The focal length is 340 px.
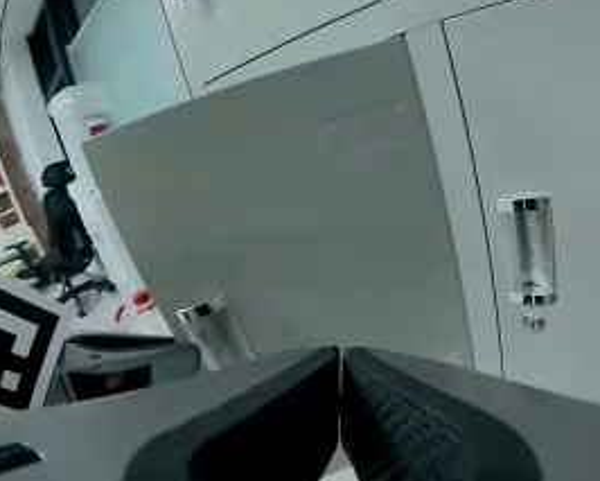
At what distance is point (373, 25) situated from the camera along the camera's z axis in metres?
0.235

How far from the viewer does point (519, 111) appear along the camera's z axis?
0.203 meters

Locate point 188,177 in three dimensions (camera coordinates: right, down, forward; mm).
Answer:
(-79, -43, 233)

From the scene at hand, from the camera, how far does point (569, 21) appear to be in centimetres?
15.0

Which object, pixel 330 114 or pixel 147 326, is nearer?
pixel 330 114

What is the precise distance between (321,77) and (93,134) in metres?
1.527

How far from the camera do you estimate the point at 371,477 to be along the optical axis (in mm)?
93

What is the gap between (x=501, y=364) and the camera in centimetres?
33.3

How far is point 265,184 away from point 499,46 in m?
0.199

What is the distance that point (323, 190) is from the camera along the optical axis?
259 mm

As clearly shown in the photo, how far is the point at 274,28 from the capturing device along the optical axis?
11.47 inches

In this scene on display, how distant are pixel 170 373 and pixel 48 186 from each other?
2.750 meters

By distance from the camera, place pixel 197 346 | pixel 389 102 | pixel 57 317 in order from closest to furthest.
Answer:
pixel 57 317 < pixel 389 102 < pixel 197 346

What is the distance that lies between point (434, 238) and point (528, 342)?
15.1 centimetres

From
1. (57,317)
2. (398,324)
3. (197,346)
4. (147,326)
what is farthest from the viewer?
(147,326)

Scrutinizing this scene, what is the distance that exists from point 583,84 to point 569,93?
0.011 meters

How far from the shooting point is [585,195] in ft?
0.661

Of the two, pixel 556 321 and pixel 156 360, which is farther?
pixel 556 321

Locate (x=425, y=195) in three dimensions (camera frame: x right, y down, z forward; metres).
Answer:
(0.108, -0.037, 0.278)

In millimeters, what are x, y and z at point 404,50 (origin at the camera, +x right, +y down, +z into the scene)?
(81, -149, 232)

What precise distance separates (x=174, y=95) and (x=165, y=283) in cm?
170.1

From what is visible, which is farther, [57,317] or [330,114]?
[330,114]

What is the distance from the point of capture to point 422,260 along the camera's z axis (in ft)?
0.983
